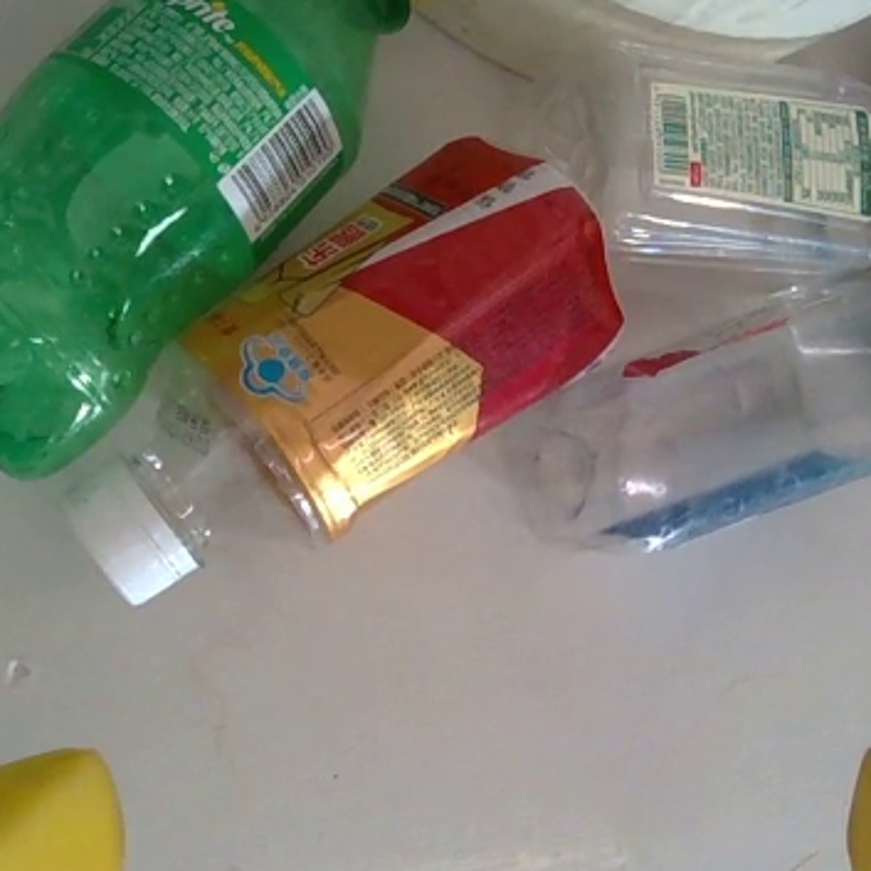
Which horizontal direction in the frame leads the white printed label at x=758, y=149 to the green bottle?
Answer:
left
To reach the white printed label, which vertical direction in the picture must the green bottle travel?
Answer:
up
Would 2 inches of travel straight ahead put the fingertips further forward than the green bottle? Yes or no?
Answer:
No
